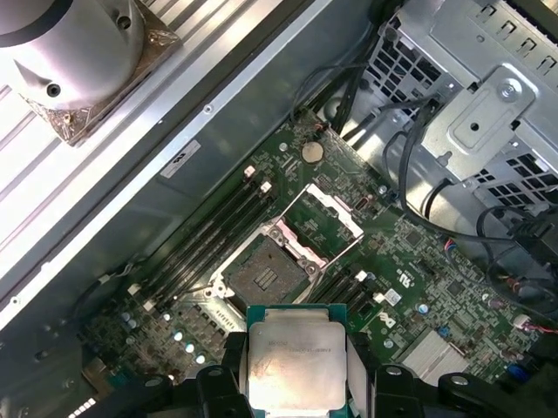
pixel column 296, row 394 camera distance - 15 cm.
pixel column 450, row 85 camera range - 26 cm.
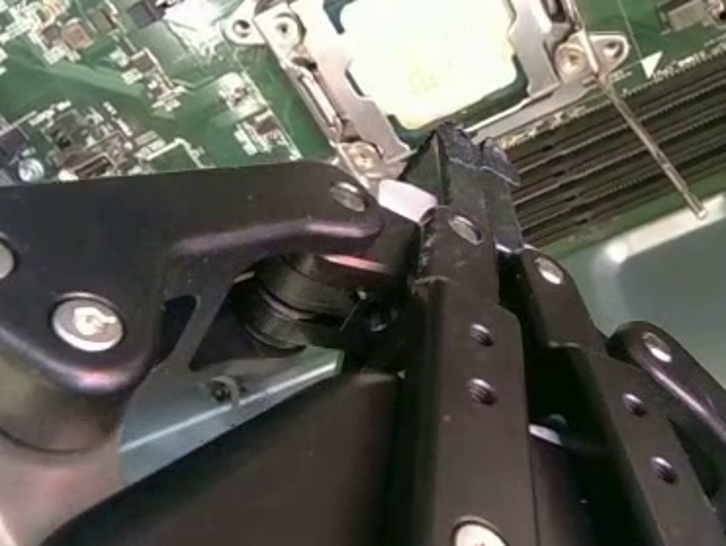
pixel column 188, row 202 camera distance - 9 cm.
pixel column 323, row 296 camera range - 11 cm.
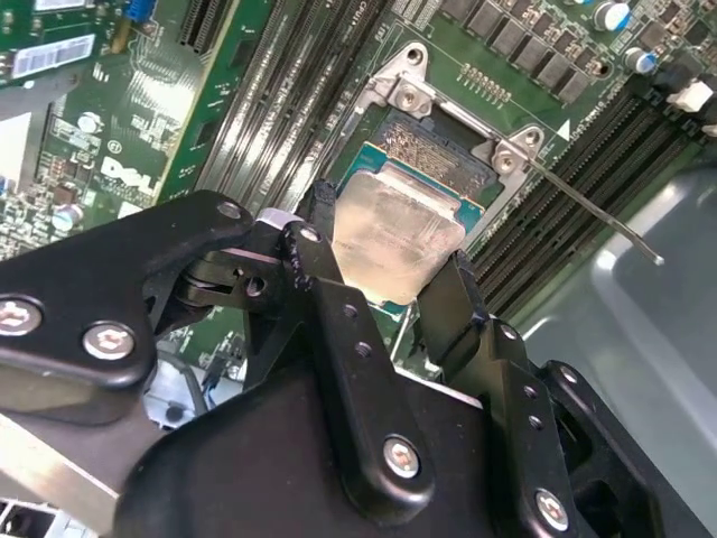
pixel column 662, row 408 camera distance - 15 cm.
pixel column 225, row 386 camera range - 25 cm.
